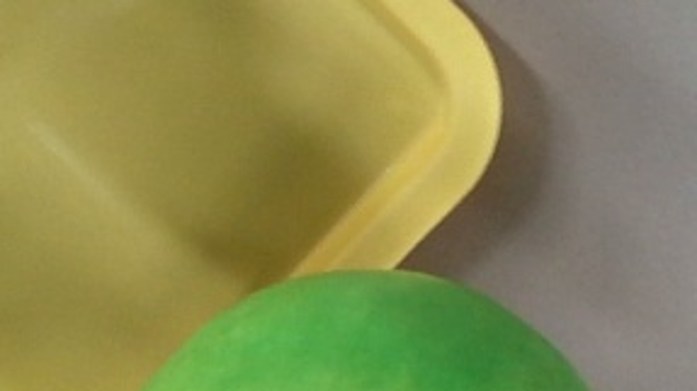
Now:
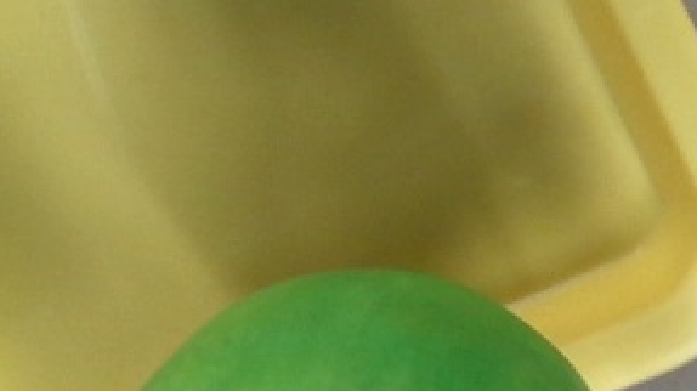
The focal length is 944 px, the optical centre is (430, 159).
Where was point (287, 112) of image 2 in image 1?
[152, 124]
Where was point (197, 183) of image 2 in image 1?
[110, 205]
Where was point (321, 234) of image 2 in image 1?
[211, 205]
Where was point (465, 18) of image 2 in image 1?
[248, 0]
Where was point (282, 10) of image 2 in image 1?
[120, 50]
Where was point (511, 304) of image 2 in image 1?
[362, 201]
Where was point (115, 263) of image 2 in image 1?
[76, 291]
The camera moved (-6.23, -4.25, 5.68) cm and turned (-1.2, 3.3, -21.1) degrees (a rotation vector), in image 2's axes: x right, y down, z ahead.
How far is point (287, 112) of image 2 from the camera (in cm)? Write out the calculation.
Match in image 1: (152, 124)
Lens distortion: small
Without the rotation = (152, 124) rotated by (1.2, -3.3, 21.1) degrees = (128, -6)
Disparity in x = 128 - 287 = -159 px
Pixels from centre = 128 - 430 = -302 px
Depth = (focal length * move right - pixels from centre * move ahead) / disparity = (944 * (-6.23) - (-302) * 5.68) / (-159) = (-5881.12 - (-1715.36)) / (-159) = -4165.76 / (-159) = 26.2 cm
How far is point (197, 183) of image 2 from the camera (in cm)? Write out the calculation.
Match in image 1: (110, 205)
Lens distortion: small
Without the rotation = (110, 205) rotated by (1.2, -3.3, 21.1) degrees = (58, 56)
Disparity in x = 58 - 197 = -139 px
Pixels from centre = 58 - 430 = -372 px
Depth = (focal length * move right - pixels from centre * move ahead) / disparity = (944 * (-6.23) - (-372) * 5.68) / (-139) = (-5881.12 - (-2112.96)) / (-139) = -3768.16 / (-139) = 27.1 cm
